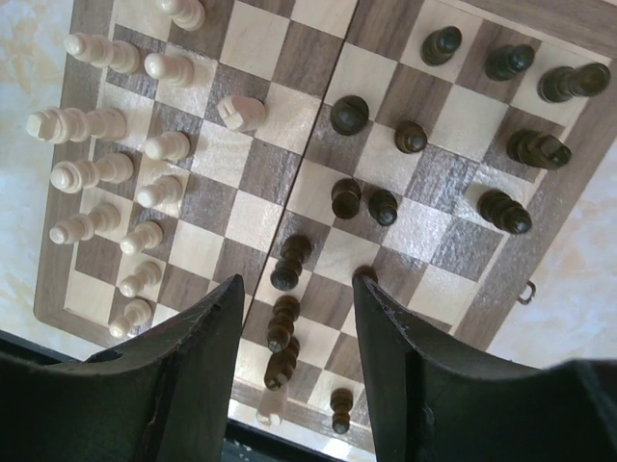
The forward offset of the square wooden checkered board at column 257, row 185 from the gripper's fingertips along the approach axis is 7.8 centimeters.
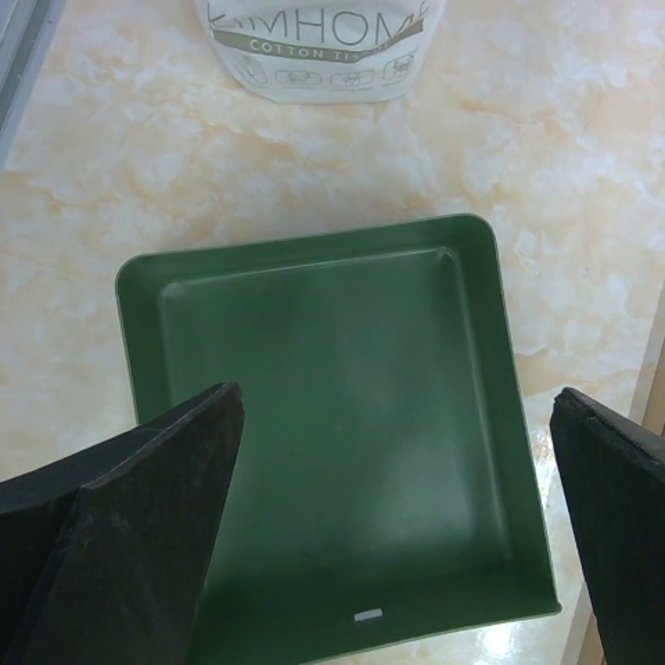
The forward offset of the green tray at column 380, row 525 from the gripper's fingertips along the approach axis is 3.3 centimeters.
